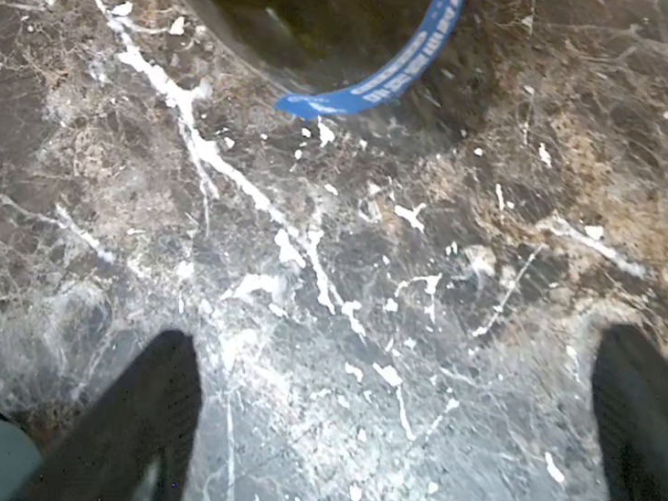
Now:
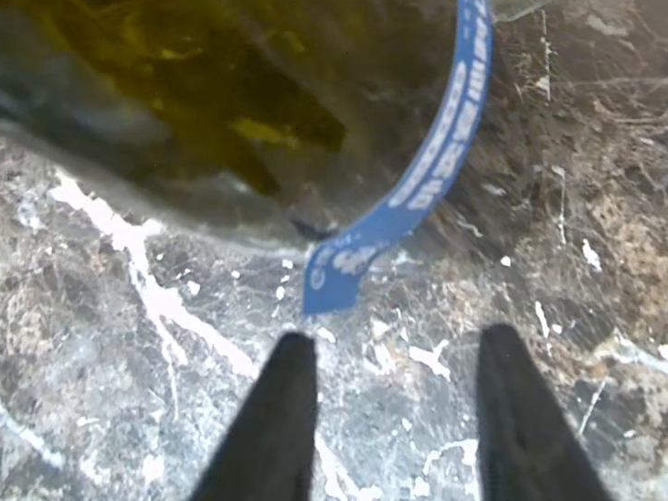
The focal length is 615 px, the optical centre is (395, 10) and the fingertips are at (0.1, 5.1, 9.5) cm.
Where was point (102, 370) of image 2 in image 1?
[150, 196]
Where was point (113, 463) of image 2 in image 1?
[154, 263]
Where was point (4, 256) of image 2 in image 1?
[75, 100]
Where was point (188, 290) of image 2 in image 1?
[225, 143]
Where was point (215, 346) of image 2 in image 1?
[242, 187]
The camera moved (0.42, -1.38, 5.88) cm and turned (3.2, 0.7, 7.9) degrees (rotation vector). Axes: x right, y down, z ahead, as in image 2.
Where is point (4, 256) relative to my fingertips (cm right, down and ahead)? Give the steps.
In image 1: (75, 100)
Lens distortion: small
Without the rotation = (75, 100) rotated by (-3.2, -0.7, -7.9) degrees = (80, 181)
Disparity in x = 80 - 4 = 76 px
Pixels from centre = 80 - 395 = -315 px
Depth = (focal length * move right - pixels from centre * move ahead) / disparity = (615 * 0.42 - (-315) * 5.88) / 76 = (258.3 - (-1852.2)) / 76 = 2110.5 / 76 = 27.8 cm
Right of the camera: about -17.7 cm
Down from the camera: about 10.4 cm
Offset = (right, down, depth) - fingertips = (-17.7, 10.4, 27.8) - (0.1, 5.1, 9.5) = (-17.8, 5.3, 18.3) cm
Between the fingers? no
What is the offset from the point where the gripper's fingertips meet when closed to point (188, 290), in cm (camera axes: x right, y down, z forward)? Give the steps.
In image 1: (225, 143)
Lens distortion: small, but non-square pixels can throw off triangulation
Estimated depth: about 25.2 cm
Right of the camera: about -8.5 cm
Down from the camera: about 10.7 cm
Offset = (right, down, depth) - fingertips = (-8.5, 10.7, 25.2) - (0.1, 5.1, 9.5) = (-8.6, 5.6, 15.7) cm
Between the fingers? no
